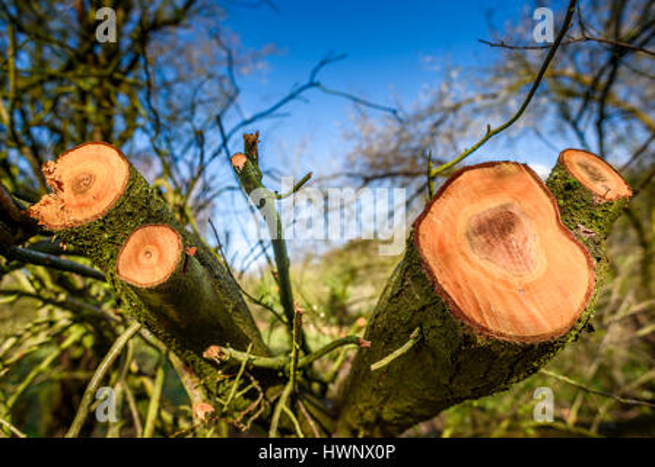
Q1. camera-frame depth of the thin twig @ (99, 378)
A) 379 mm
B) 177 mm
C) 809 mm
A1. A

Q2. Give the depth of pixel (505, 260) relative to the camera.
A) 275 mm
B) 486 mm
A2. A

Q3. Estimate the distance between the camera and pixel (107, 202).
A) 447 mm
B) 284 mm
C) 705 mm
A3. B

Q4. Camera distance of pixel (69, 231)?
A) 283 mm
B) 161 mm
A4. A

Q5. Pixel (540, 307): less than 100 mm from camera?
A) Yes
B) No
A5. B

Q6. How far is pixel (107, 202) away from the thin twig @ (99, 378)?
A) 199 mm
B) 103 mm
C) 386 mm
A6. A

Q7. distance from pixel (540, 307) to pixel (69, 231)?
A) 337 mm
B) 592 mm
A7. A

